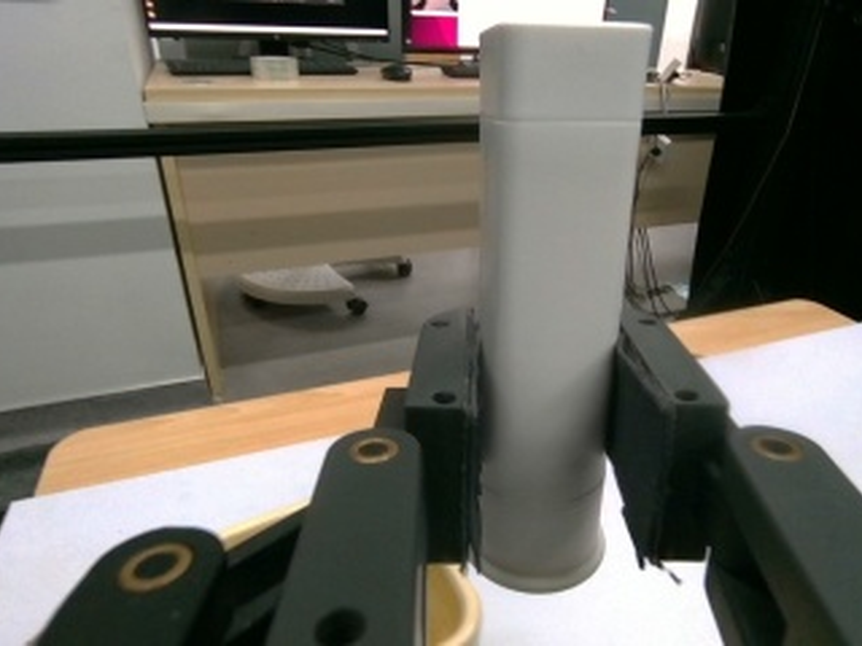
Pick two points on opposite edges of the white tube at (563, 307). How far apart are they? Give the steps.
Physical span ≈ 2.1 cm
Opposite edges: (478, 307), (620, 308)
Span in the image = √((620 - 478)² + (308 - 307)²) = 142 px
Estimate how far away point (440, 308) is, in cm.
192.8
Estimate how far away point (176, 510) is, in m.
0.36
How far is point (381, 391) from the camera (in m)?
0.50
